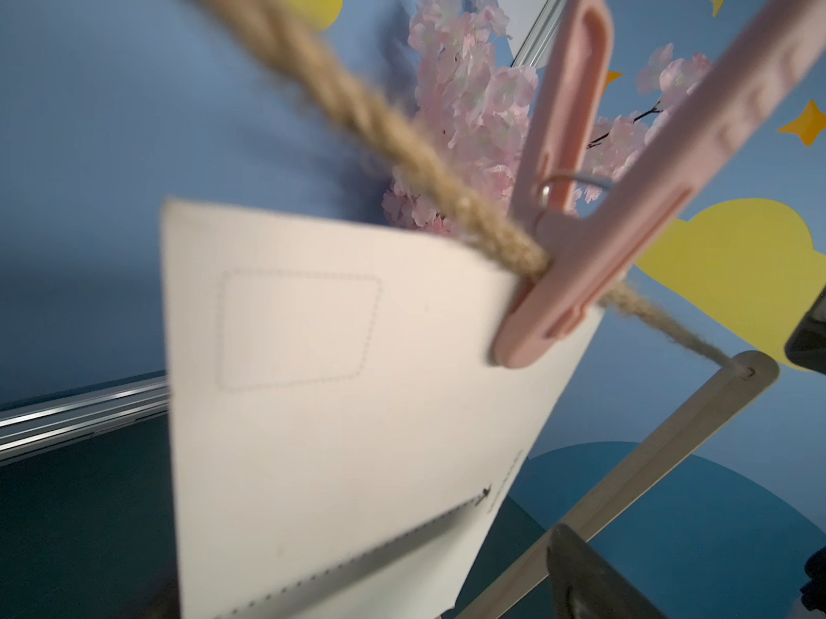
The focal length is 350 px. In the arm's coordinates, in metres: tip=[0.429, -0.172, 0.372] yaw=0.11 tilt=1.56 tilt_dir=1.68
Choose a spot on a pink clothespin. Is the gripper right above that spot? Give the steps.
Pink clothespin: pixel (781, 33)
Going straight down, the gripper lands at: (386, 525)
Error right in the image ≈ 0.001 m
Error up in the image ≈ -0.003 m
Image right, in the arm's axes = (cos(yaw), sin(yaw)) = (cos(0.11), sin(0.11)) = (0.994, 0.110)
Image up, in the arm's axes = (-sin(yaw), cos(yaw)) = (-0.110, 0.994)
Move = error right * image right + error up * image up = 0.001 * (0.994, 0.110) + (-0.003) * (-0.110, 0.994) = (0.001, -0.003) m
Target = tip + move = (0.429, -0.172) + (0.001, -0.003) = (0.430, -0.175) m
Length of the move = sqrt(0.001^2 + (-0.003)^2) = 0.003 m
Lined up (within 0.02 m)? 0.003 < 0.02, so yes
